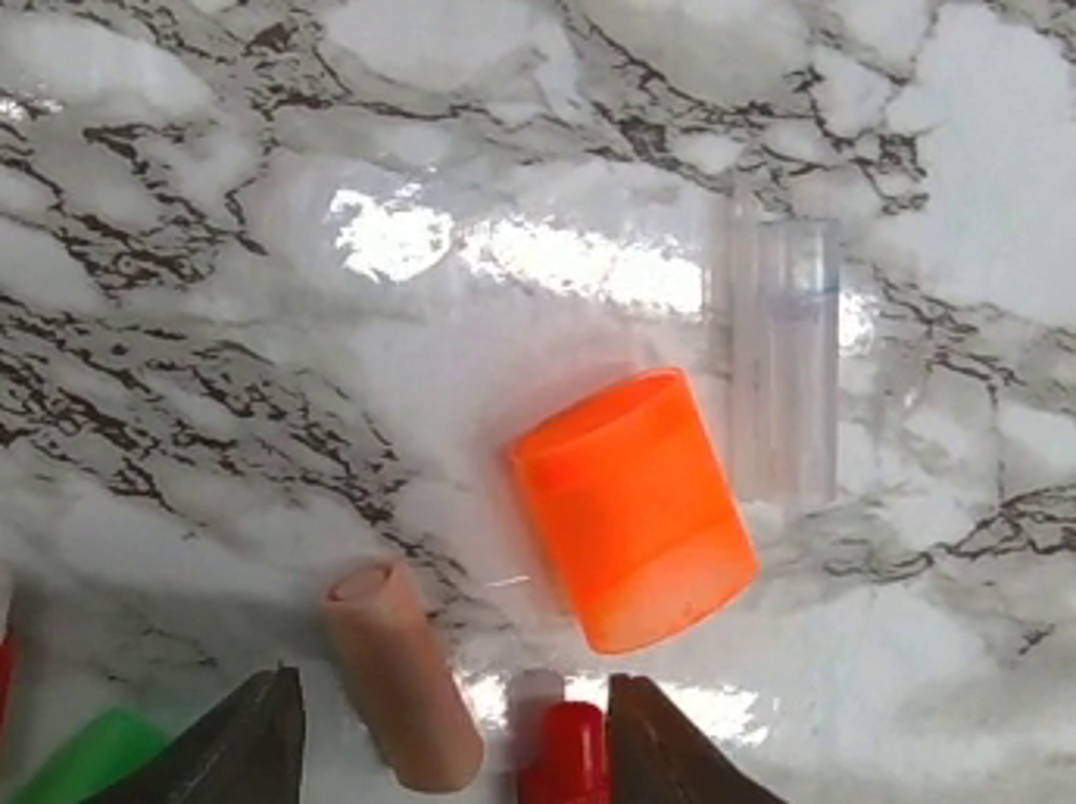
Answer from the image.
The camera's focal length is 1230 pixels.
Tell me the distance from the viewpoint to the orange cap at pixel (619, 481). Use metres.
0.158

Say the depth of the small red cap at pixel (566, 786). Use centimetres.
17.1

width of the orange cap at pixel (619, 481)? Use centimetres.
2.6

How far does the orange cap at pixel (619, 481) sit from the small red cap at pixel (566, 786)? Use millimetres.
44

